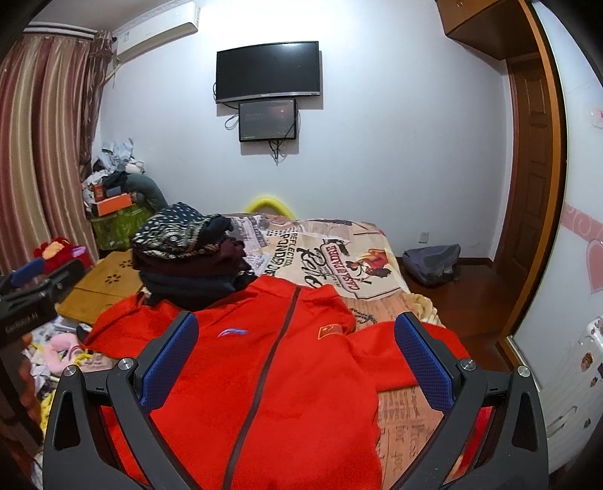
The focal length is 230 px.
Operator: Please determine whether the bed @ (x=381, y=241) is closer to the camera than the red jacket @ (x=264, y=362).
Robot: No.
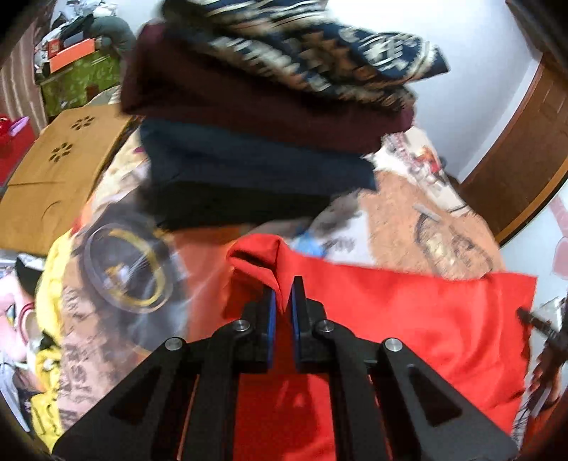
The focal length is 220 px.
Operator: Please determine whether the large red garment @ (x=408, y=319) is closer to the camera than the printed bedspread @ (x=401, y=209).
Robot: Yes.
